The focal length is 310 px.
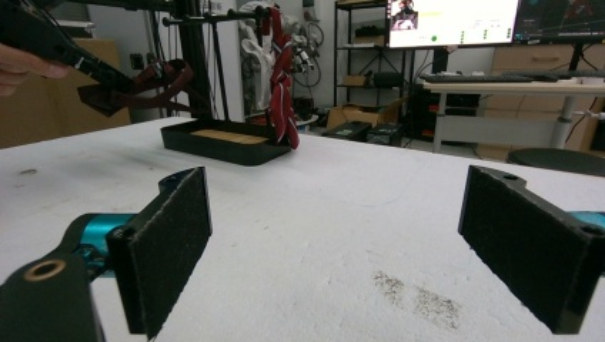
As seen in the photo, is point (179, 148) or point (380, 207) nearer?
point (380, 207)

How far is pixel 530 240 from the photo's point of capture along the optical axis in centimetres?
7.4

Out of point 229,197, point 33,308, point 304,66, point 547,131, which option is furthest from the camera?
point 304,66

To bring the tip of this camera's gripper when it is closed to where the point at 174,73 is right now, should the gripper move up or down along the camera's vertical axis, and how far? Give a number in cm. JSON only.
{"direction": "up", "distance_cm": 12.7}

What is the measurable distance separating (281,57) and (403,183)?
0.200 metres

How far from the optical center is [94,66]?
1.095ft

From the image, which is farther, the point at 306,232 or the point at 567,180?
the point at 567,180

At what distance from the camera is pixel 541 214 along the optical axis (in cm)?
7.0

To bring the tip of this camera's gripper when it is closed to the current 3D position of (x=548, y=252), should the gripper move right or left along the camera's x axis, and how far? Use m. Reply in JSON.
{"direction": "right", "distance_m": 0.046}

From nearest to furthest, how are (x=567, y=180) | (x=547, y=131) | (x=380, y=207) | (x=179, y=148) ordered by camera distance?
(x=380, y=207) → (x=567, y=180) → (x=179, y=148) → (x=547, y=131)

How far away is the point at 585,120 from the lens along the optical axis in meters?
1.961

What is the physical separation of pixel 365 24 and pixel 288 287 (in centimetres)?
339.3

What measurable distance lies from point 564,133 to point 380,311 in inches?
70.85

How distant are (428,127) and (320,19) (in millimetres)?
1636

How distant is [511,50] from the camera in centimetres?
206.8

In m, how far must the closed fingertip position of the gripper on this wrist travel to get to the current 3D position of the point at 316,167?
0.281

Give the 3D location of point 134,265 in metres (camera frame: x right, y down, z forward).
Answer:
(-0.033, 0.019, 0.060)

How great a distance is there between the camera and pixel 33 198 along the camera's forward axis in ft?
1.055

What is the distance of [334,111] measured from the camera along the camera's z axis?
286.6cm

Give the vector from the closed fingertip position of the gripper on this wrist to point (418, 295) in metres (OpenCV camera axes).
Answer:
(0.060, 0.068, 0.072)

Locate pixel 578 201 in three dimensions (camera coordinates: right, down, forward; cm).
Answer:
(26.1, 3.0, 29.1)

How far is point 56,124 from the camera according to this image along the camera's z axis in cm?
168.0

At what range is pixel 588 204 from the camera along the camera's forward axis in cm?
28.7

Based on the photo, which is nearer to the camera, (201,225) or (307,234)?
(201,225)

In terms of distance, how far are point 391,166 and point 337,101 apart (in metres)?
3.256

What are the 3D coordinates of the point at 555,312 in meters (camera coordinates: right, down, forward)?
(0.056, 0.031, 0.068)

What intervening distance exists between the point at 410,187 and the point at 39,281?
1.056ft
